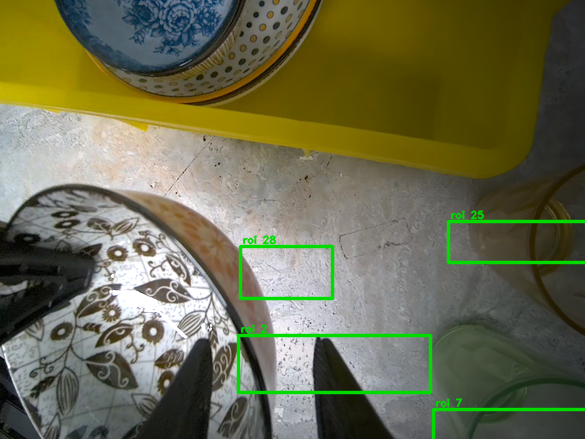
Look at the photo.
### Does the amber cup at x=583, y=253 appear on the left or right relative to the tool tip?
right

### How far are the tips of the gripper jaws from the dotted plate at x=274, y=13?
22.3cm

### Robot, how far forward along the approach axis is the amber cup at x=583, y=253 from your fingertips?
10.3cm

